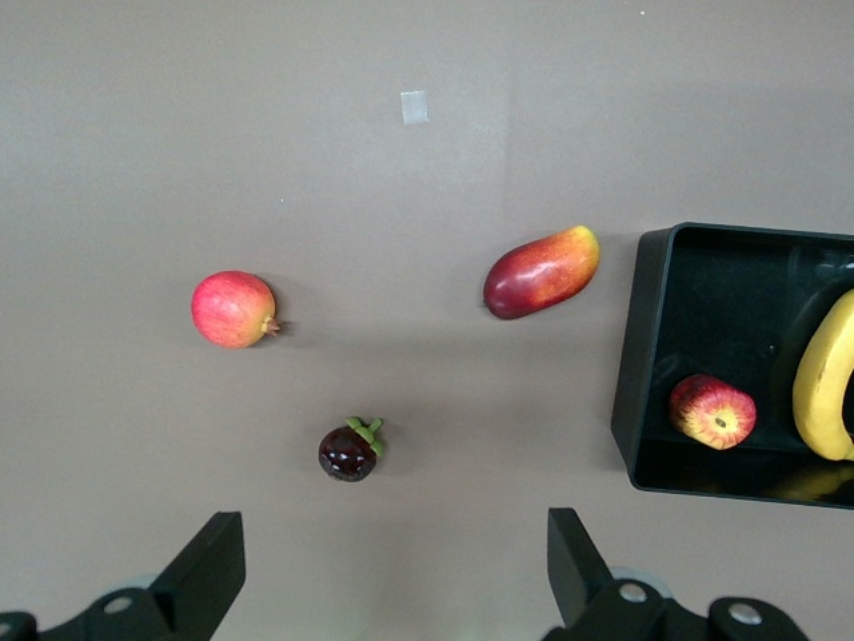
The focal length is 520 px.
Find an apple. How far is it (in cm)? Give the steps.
Pixel: (713, 410)
Edge pixels: (697, 441), (725, 384)
Size in pixels = √((725 - 697)² + (441 - 384)²) = 64 px
Actual size ≈ 6.1 cm
Depth = focal length × actual size / size in pixels = 520 × 6.1 / 64 = 49.6 cm
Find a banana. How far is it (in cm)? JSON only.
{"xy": [827, 381], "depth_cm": 50.0}
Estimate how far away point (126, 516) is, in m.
0.62
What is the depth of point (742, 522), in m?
0.58
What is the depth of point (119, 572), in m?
0.64
